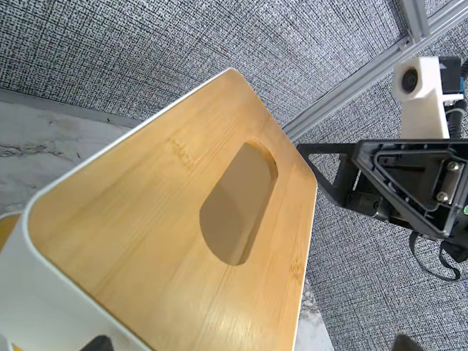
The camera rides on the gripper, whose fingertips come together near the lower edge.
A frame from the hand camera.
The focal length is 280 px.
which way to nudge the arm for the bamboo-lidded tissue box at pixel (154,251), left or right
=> Left, that's it.
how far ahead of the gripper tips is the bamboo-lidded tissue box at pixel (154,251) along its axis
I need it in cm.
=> 2.1 cm in the pointing direction.
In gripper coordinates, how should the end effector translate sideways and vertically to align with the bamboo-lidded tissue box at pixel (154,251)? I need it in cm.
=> It's 3.4 cm to the left and 2.2 cm up in the gripper's frame.
